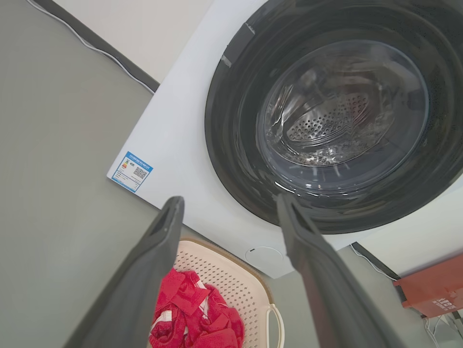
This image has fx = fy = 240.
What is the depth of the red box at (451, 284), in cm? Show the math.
True size ≈ 31.7 cm
Edges: (443, 262), (460, 308)
Apparent size = sqrt((460 - 443)^2 + (308 - 262)^2) = 49 px
Depth = focal length * true size / apparent size = 240 * 31.7 / 49 = 155.3 cm
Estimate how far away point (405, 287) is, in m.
1.630
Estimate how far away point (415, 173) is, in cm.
46.8
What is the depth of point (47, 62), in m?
0.772
